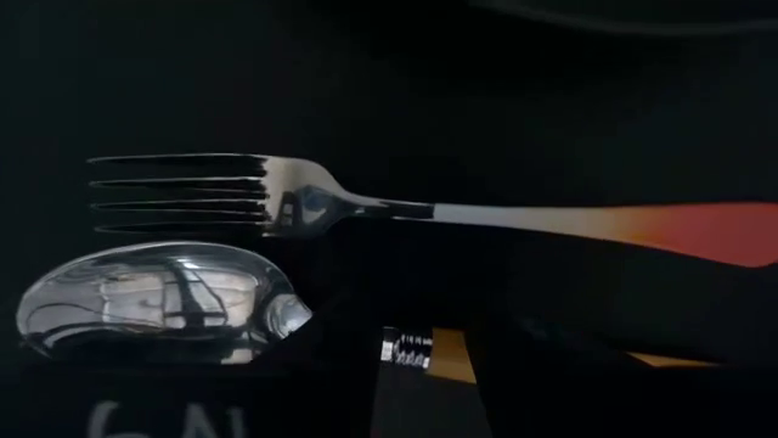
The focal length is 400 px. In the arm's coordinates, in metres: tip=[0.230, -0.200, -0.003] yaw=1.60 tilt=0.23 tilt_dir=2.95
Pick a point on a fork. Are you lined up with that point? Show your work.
Fork: at (364, 209)
Going straight down, the gripper lands at: (426, 286)
Offset right in the picture ≈ -0.017 m
Offset up in the picture ≈ 0.024 m
Picture right, in the arm's axes = (cos(yaw), sin(yaw)) = (cos(1.60), sin(1.60)) = (-0.029, 1.000)
Picture up, in the arm's axes = (-sin(yaw), cos(yaw)) = (-1.000, -0.029)
Move = offset right · picture right + offset up · picture up = -0.017 · (-0.029, 1.000) + 0.024 · (-1.000, -0.029) = (-0.024, -0.018) m
Target = tip + move = (0.230, -0.200) + (-0.024, -0.018) = (0.206, -0.218) m
Distance to move = √((-0.024)² + (-0.018)²) = 0.030 m
Lined up (within 0.02 m)? 0.030 ≥ 0.02, so no
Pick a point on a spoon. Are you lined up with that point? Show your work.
Spoon: at (153, 302)
Going straight down, the gripper lands at: (426, 286)
Offset right in the picture ≈ -0.076 m
Offset up in the picture ≈ -0.002 m
Picture right, in the arm's axes = (cos(yaw), sin(yaw)) = (cos(1.60), sin(1.60)) = (-0.029, 1.000)
Picture up, in the arm's axes = (-sin(yaw), cos(yaw)) = (-1.000, -0.029)
Move = offset right · picture right + offset up · picture up = -0.076 · (-0.029, 1.000) + (-0.002) · (-1.000, -0.029) = (0.004, -0.076) m
Target = tip + move = (0.230, -0.200) + (0.004, -0.076) = (0.234, -0.276) m
Distance to move = √(0.004² + (-0.076)²) = 0.076 m
Lined up (within 0.02 m)? 0.076 ≥ 0.02, so no
